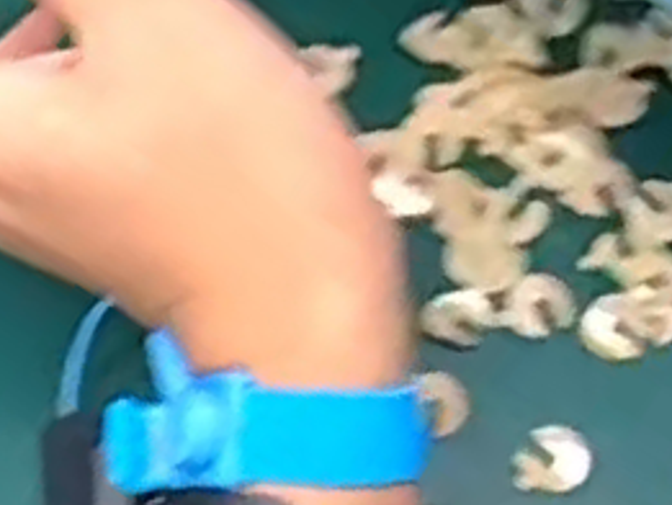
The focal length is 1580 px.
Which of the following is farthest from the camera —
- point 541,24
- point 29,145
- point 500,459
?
point 541,24

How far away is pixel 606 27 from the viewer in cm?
48.2

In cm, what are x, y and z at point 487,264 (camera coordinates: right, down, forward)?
(4.2, 0.3, 44.6)

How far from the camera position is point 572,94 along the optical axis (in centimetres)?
47.1

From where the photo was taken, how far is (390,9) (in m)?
0.511

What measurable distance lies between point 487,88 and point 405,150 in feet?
0.107

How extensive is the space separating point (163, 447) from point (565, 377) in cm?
14.7

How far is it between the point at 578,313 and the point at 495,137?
5.9cm

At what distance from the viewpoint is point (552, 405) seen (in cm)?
43.1

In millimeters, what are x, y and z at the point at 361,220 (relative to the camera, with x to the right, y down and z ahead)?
(5, -7, 335)

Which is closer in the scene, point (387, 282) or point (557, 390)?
point (387, 282)

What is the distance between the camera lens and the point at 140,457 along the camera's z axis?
324 mm

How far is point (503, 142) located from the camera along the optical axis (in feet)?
1.522

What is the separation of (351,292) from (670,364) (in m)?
0.141

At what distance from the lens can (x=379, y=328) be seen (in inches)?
13.03

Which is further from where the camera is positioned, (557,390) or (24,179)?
(557,390)

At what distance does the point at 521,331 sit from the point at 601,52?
0.096 m

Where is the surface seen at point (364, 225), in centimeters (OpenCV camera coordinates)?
(0.6, -0.6, 33.4)

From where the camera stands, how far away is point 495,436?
426 millimetres

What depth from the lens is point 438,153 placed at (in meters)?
0.461

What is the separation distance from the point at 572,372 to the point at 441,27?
4.42 inches

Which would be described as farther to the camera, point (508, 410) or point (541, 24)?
point (541, 24)

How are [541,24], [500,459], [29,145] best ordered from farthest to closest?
[541,24], [500,459], [29,145]
